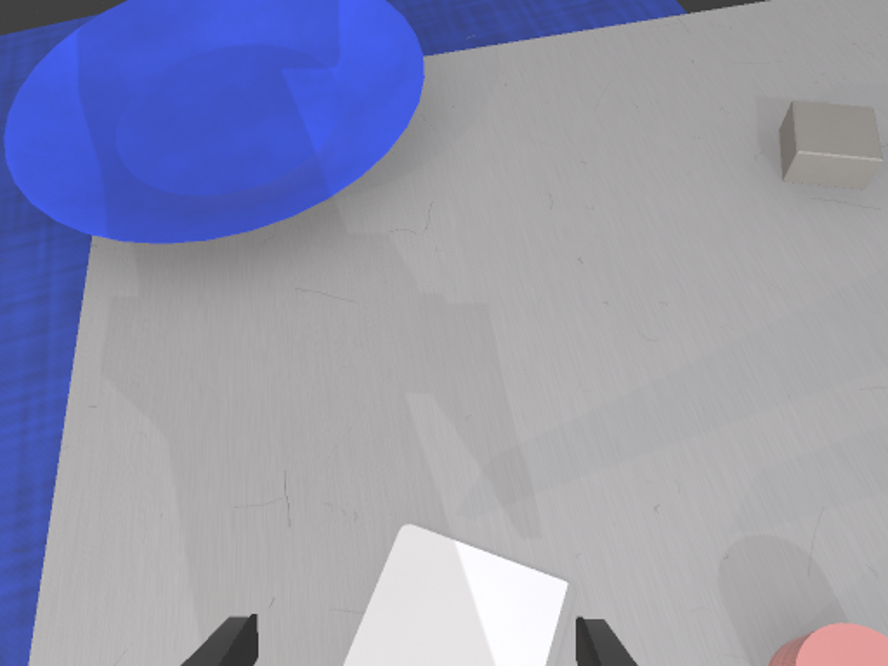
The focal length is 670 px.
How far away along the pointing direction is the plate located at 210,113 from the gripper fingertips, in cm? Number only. 16.1
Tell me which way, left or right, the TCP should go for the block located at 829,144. right
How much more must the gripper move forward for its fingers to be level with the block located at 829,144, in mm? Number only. 113
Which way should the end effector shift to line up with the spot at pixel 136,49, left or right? left
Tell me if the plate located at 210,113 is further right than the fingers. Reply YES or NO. NO.
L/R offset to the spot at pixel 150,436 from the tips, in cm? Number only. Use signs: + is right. -9.4
